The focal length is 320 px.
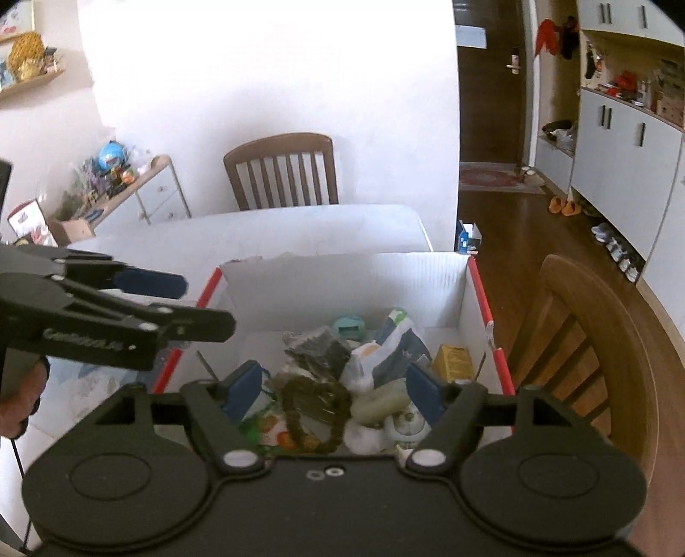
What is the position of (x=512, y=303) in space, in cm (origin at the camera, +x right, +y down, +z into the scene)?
(84.9, 5.3, 136.7)

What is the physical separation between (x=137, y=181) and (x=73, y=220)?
38.6 cm

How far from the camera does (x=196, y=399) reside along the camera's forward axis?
3.16 inches

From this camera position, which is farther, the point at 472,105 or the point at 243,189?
the point at 472,105

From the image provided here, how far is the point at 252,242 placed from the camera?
58.8 centimetres

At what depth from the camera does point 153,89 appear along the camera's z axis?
1.019 meters

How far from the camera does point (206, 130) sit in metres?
1.170

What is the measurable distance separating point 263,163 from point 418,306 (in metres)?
1.092

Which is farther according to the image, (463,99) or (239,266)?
(463,99)

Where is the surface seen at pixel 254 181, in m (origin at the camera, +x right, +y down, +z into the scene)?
(-0.344, -0.470, 1.254)

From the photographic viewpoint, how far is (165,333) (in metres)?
0.130

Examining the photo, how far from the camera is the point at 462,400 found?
83mm

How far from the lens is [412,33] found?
862 mm

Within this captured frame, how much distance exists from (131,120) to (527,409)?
168.1 cm

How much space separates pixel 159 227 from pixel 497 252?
1684 millimetres

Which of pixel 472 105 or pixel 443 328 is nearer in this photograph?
pixel 443 328

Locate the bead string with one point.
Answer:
(313, 411)

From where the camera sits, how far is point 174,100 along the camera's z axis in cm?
106.8
